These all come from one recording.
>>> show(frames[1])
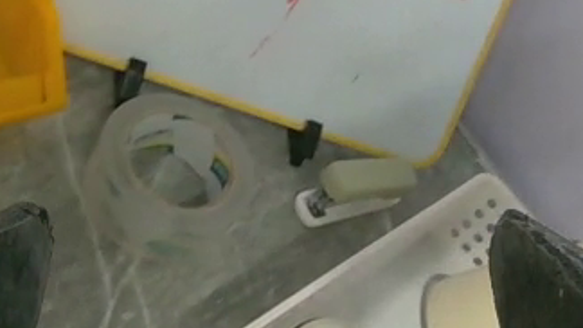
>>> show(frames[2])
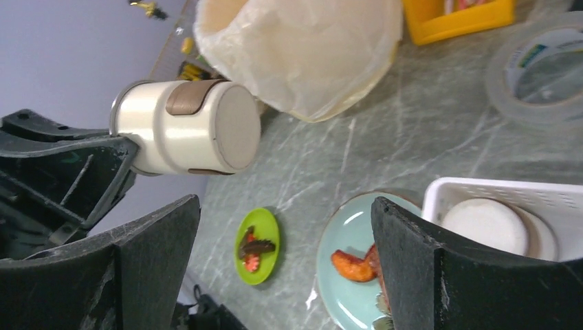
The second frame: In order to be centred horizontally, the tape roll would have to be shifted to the left.
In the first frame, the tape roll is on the left.
